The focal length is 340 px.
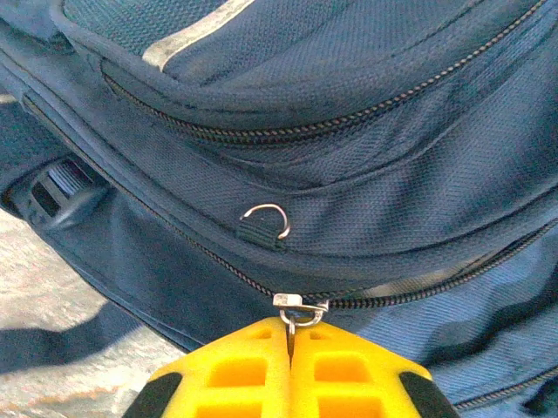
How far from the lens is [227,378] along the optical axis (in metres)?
0.071

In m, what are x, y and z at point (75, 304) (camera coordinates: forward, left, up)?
(0.203, 0.125, -0.057)

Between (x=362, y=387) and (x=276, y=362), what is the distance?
17 millimetres

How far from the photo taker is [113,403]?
0.183m

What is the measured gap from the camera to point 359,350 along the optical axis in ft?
0.232

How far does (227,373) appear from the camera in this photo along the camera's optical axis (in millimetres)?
71

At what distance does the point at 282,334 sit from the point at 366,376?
0.022 meters

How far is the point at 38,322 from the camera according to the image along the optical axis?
19.8 centimetres

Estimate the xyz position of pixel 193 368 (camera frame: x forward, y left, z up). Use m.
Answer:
(0.065, 0.017, -0.030)

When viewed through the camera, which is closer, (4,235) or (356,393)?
(356,393)

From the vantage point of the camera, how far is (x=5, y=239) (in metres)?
0.218

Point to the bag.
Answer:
(366, 166)

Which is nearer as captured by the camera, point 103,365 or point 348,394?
point 348,394

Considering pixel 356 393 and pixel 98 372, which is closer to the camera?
pixel 356 393

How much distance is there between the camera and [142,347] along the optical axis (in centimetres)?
19.5

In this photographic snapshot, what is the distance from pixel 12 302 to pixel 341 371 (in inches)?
8.64

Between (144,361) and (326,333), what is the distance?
15.5 centimetres

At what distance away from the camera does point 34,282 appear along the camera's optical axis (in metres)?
0.208
